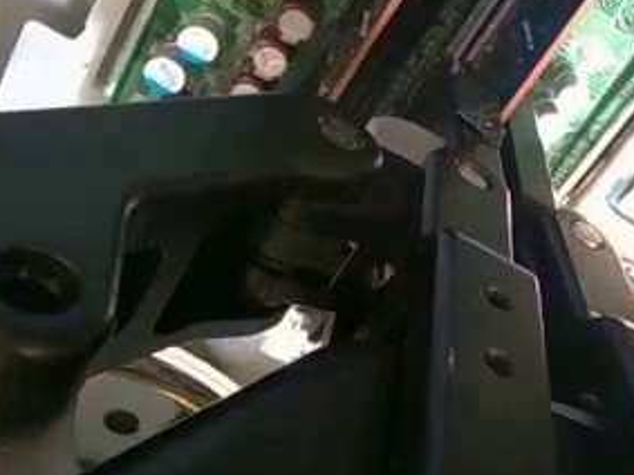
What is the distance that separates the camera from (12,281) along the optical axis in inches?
2.96

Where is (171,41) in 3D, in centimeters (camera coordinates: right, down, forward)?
(-2.8, -3.9, 17.6)

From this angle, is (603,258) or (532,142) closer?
(603,258)

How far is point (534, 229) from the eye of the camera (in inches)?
4.95

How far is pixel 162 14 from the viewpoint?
177 mm

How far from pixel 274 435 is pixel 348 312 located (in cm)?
4.0

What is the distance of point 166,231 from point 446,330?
0.031m

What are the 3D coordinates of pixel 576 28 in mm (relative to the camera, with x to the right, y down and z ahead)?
(51, -41, 167)

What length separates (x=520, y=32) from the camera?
0.158 metres

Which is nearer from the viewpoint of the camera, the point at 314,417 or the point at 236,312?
the point at 314,417

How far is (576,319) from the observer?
10.4 centimetres

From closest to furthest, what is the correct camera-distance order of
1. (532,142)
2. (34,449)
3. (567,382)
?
1. (34,449)
2. (567,382)
3. (532,142)

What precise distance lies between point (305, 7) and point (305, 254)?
0.069m

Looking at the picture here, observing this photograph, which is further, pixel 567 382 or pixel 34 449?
pixel 567 382

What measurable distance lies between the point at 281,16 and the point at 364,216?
0.065 m

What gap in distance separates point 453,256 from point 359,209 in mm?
16

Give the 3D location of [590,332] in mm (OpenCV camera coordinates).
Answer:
(31, 11, 99)

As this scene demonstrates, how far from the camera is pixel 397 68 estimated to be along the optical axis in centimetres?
17.1

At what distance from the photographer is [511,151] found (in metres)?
0.140

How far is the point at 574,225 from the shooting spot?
12.7cm

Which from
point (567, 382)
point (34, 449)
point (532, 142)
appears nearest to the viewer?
point (34, 449)

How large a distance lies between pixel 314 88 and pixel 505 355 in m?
0.095

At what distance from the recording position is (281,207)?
4.10 inches
